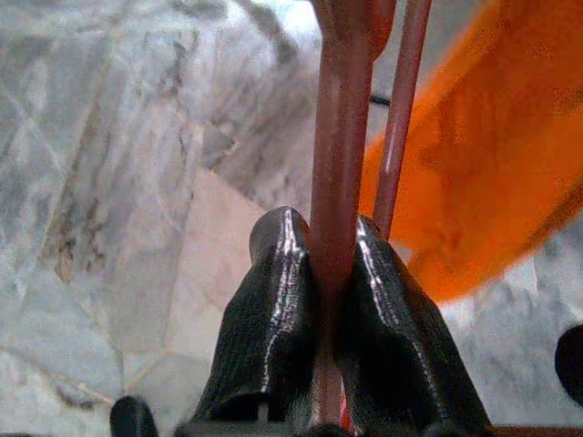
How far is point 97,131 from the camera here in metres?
0.894

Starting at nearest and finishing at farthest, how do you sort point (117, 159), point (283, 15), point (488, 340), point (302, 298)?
point (302, 298), point (488, 340), point (117, 159), point (283, 15)

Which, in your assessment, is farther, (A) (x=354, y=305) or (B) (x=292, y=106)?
(B) (x=292, y=106)

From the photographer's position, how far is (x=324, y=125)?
0.062 m

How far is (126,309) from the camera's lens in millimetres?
714

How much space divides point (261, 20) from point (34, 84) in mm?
626

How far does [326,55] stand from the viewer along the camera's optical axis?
0.060 m

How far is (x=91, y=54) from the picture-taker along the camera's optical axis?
3.292ft

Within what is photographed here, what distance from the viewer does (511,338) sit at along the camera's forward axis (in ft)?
2.207

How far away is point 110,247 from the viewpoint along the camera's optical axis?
2.519ft

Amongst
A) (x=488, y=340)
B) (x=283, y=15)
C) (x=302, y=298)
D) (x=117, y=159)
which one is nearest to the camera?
(x=302, y=298)

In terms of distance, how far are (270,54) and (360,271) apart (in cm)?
100.4

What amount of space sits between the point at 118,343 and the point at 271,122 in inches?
22.33

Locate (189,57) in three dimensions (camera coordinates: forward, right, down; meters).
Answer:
(0.980, -0.274, -0.417)

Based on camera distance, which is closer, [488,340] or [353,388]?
[353,388]

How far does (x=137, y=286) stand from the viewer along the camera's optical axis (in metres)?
0.731

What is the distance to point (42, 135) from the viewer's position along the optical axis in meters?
0.900

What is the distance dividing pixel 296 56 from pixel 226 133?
0.291 meters

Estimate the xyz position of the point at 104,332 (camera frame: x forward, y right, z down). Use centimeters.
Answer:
(70.0, -35.5, 22.3)

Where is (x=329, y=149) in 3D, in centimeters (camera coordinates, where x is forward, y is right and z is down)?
(6.2, 0.6, -1.1)

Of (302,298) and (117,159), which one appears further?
(117,159)

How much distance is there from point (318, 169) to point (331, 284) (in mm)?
21

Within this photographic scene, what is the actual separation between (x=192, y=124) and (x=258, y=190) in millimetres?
248
